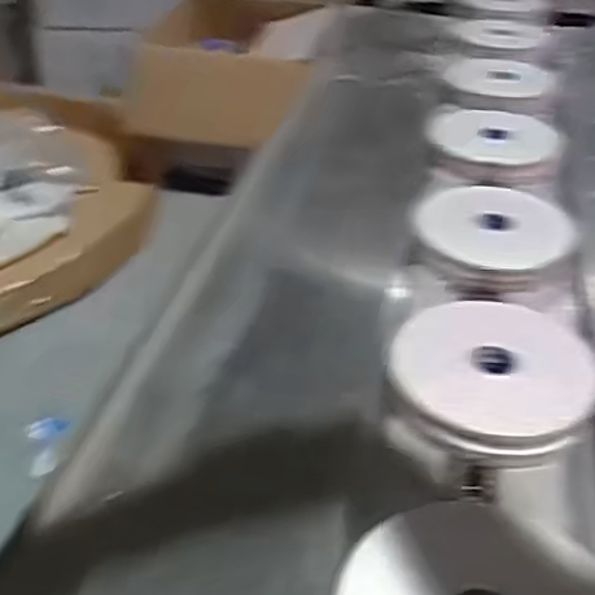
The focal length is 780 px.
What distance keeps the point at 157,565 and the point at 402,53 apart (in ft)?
3.48

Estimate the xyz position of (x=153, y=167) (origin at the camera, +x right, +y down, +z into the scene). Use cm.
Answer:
(-26.7, -24.1, 145.8)

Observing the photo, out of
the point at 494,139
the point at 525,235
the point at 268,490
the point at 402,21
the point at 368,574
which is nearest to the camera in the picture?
the point at 368,574

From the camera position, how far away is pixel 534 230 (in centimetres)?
87.4

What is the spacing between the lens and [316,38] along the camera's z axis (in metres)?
1.48

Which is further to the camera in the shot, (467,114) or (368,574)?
(467,114)

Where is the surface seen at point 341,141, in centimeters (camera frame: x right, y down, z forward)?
(6.4, -22.6, 112.6)

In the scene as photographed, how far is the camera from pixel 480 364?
688 millimetres

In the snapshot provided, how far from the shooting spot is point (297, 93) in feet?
3.87

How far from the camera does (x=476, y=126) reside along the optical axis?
1.13 meters

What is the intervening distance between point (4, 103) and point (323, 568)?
128.8cm

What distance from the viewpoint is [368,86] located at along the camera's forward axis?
1.23 meters

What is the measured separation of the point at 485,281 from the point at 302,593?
1.393 feet

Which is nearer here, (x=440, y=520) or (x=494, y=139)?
(x=440, y=520)

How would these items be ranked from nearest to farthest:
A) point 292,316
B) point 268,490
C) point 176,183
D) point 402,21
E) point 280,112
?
point 268,490
point 292,316
point 280,112
point 176,183
point 402,21

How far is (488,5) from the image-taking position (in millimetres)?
1648

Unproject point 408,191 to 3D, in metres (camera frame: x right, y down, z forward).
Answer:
(0.155, -0.148, 1.075)

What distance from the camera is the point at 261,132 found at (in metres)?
1.22

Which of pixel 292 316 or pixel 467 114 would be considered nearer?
pixel 292 316

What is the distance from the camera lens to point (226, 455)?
62.6cm

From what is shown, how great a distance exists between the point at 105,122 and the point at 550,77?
765mm

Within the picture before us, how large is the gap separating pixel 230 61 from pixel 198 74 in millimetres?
50

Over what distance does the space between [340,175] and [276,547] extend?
2.147 feet
